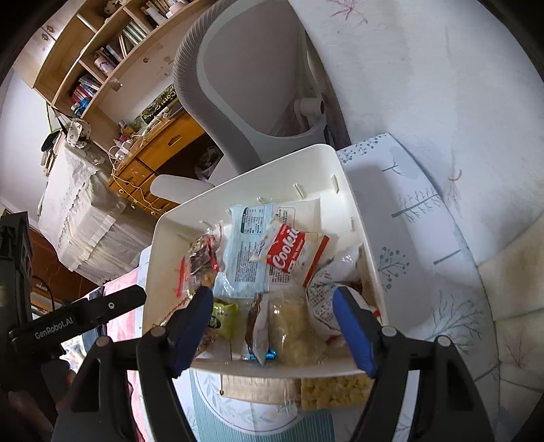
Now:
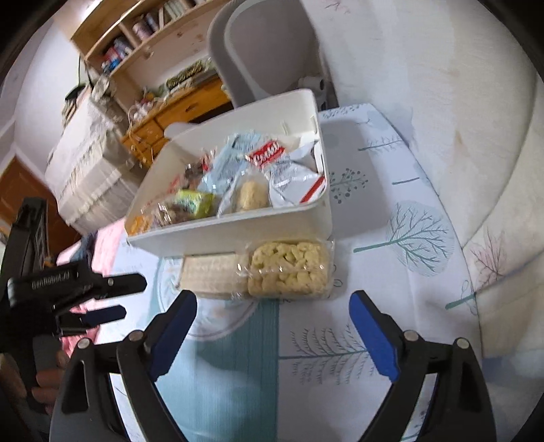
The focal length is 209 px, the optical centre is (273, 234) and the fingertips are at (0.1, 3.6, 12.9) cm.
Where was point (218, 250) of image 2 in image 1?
[260, 375]
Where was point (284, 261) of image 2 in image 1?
[335, 384]
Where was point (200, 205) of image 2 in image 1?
[225, 320]
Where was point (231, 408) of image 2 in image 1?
out of view
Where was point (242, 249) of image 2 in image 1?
[288, 377]
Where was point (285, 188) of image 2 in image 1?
[329, 318]
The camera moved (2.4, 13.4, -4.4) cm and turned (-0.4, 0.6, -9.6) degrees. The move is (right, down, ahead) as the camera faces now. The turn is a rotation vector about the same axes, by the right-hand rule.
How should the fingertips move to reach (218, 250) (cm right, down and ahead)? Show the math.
Same point in image 1: (260, 375)
Lens distortion: too large to triangulate
Depth by eye: about 26.9 cm
Right of the camera: about -7.3 cm
Down from the camera: about 2.1 cm
From the fingertips = (right, down, depth) - fingertips = (-7.3, 2.1, 26.9) - (0.1, 3.6, 12.9) = (-7.4, -1.5, 14.0) cm
Between the fingers? no
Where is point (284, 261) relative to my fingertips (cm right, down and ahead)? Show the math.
Same point in image 1: (335, 384)
Lens distortion: too large to triangulate
Depth by eye: about 21.6 cm
Right of the camera = (x - centre x) * depth / focal length = (284 - 273) * 21.6 / 209 = 1.1 cm
Down from the camera = (y - centre y) * depth / focal length = (261 - 234) * 21.6 / 209 = 2.8 cm
From the fingertips = (right, down, depth) - fingertips = (1.1, 2.8, 21.6) - (0.1, 3.6, 12.9) = (1.0, -0.8, 8.7) cm
Between the fingers? no
